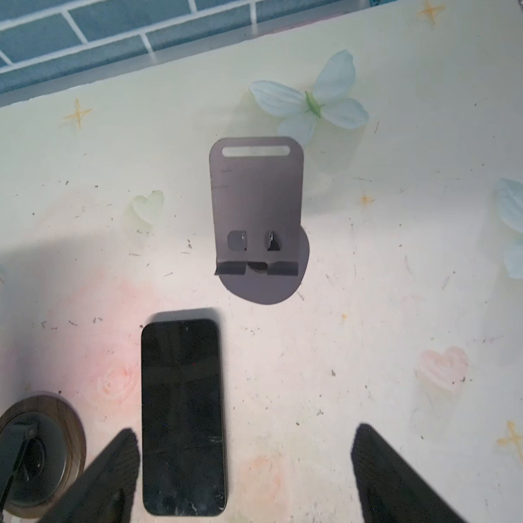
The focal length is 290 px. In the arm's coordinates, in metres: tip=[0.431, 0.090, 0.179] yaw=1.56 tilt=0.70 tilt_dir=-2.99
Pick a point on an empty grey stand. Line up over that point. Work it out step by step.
Empty grey stand: pixel (257, 204)
Where the gripper would land: (264, 378)
Offset right in the image ≈ 0.000 m
Offset up in the image ≈ 0.113 m
Image right, in the arm's axes = (cos(yaw), sin(yaw)) = (cos(1.56), sin(1.56)) = (0.011, 1.000)
Image up, in the arm's axes = (-sin(yaw), cos(yaw)) = (-1.000, 0.011)
Move = offset right · image right + offset up · image up = 0.000 · (0.011, 1.000) + 0.113 · (-1.000, 0.011) = (-0.113, 0.001) m
Goal = tip + move = (0.431, 0.090) + (-0.113, 0.001) = (0.318, 0.091) m
Distance to move = √((-0.113)² + 0.001²) = 0.113 m
Lined up before the move (within 0.02 m)? 0.113 ≥ 0.02, so no
